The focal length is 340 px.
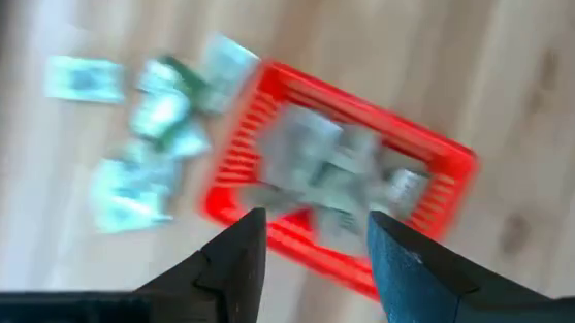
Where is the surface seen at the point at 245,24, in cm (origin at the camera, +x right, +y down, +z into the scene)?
(-3.5, -11.2, 27.7)

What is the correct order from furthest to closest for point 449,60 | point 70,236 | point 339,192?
1. point 70,236
2. point 449,60
3. point 339,192

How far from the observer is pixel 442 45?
0.26m

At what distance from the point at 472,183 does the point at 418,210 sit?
0.183 ft

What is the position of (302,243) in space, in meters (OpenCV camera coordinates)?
(0.012, 0.061, 0.249)

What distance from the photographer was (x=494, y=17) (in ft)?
0.84

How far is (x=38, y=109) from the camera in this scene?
295mm

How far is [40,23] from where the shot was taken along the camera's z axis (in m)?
0.29

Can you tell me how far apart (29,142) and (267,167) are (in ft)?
0.71

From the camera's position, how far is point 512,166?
0.843 ft

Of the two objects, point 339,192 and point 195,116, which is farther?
point 195,116

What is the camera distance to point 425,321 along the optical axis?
0.07 metres

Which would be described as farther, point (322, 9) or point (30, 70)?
point (30, 70)

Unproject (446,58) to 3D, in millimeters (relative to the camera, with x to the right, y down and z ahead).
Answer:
(124, -81, 261)

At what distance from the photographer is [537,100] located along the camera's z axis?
254 millimetres

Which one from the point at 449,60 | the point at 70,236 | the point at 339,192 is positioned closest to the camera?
the point at 339,192

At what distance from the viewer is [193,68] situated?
0.921 ft

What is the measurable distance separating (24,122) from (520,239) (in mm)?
430

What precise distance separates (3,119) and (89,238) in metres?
0.13

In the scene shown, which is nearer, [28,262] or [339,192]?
[339,192]

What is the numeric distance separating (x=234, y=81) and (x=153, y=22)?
0.284 ft

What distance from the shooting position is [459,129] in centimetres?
26.0

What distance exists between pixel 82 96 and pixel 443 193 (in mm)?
304
